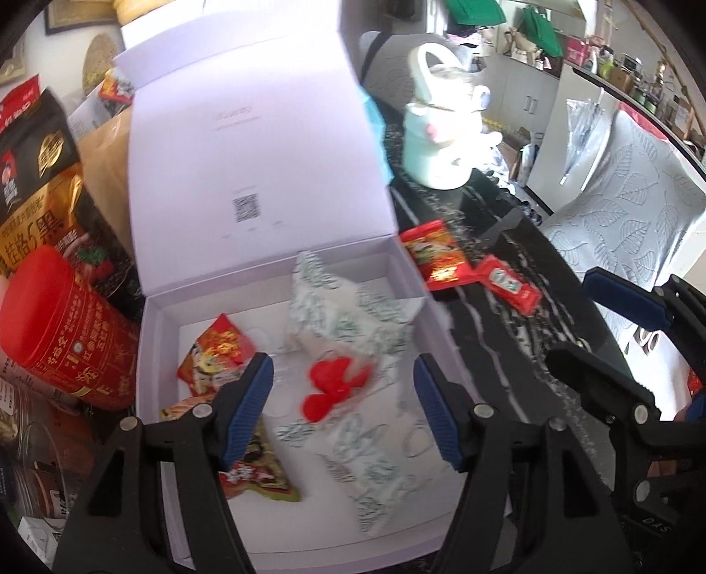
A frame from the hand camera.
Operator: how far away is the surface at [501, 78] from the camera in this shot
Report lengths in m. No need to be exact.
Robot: 1.42 m
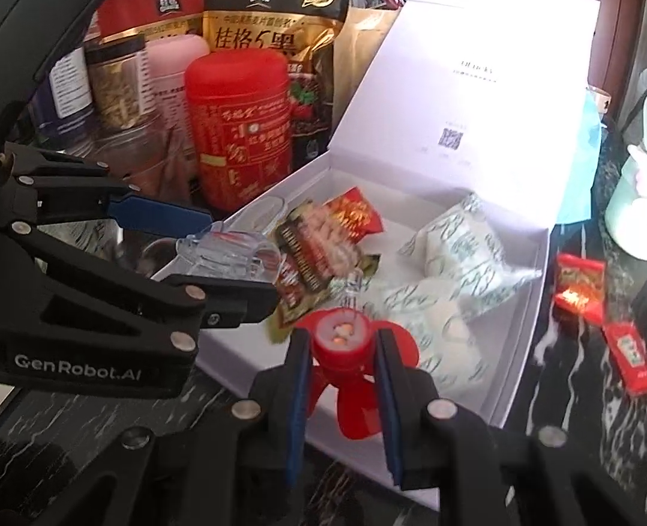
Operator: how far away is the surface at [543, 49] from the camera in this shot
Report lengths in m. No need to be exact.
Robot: 0.28 m
